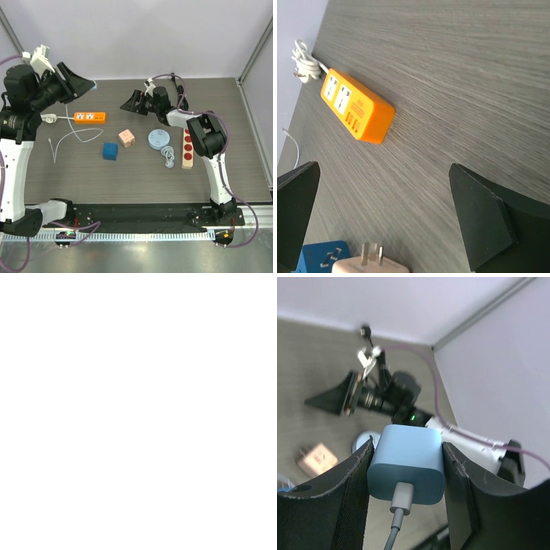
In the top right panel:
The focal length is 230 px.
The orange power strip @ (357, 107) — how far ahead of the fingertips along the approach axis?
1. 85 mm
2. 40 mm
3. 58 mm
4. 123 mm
4.
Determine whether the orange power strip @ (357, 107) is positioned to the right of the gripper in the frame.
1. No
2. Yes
1.
